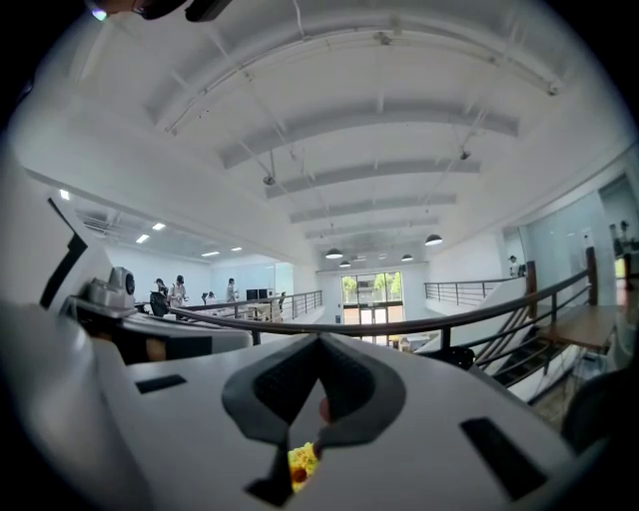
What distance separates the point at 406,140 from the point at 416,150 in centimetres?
39.7

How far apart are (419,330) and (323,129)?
9.966 ft

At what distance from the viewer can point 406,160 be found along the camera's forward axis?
2860 millimetres

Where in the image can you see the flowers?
[299, 463]

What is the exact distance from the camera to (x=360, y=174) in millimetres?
3304

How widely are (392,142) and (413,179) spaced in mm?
1328

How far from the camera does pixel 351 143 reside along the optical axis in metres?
2.543

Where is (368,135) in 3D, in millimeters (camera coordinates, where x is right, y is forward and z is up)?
(842, 2323, 2304)

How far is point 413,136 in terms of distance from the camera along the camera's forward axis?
7.222 ft

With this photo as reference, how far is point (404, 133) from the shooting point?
7.107 ft

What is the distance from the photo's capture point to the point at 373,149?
2662 mm

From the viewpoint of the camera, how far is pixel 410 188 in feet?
12.051

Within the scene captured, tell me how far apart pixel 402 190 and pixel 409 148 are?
140.2 cm

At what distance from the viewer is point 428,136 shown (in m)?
2.115

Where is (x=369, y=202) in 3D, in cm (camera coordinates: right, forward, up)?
(144.5, 449.3, 178.8)
